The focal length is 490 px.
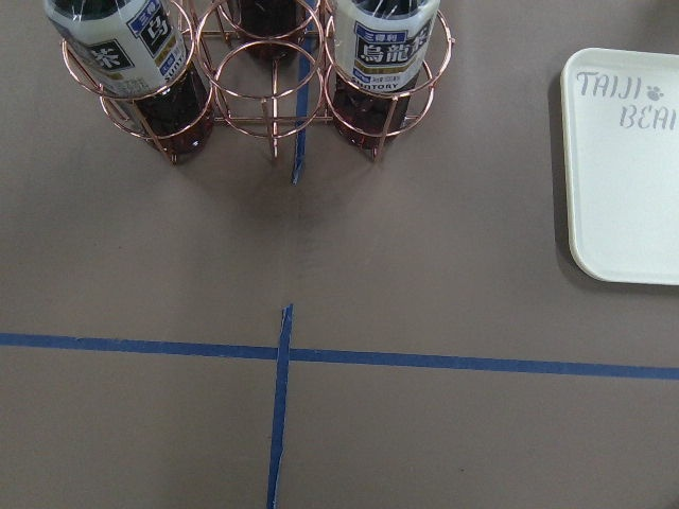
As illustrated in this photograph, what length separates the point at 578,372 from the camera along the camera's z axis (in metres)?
0.410

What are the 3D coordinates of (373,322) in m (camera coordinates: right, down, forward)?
(0.028, 0.055, 0.411)

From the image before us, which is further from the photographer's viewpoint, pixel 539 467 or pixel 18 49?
pixel 18 49

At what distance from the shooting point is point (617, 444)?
0.399 metres

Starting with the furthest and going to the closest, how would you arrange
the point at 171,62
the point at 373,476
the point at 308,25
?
the point at 308,25
the point at 373,476
the point at 171,62

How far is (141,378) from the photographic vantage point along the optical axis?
395 mm

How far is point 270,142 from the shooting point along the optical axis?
0.437 meters

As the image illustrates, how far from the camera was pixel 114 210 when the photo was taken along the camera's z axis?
422 mm

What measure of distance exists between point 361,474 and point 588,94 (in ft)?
1.295

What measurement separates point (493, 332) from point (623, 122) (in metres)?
0.235

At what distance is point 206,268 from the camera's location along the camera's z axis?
16.33 inches

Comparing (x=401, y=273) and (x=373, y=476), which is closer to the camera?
(x=373, y=476)

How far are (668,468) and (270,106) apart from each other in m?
0.454

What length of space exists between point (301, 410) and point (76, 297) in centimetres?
20.7

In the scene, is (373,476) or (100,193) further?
(100,193)

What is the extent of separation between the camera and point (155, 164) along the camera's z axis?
43.2 centimetres

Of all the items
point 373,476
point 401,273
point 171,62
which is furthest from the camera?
point 401,273

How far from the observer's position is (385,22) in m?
0.275

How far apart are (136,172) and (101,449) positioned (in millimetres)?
228

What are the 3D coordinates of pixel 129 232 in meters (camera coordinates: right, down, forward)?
(-0.178, -0.021, 0.419)

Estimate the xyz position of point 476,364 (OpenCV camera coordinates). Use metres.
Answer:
(0.113, 0.088, 0.408)

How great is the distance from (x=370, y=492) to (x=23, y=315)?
1.028 ft

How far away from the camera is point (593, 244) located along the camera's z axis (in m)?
0.431
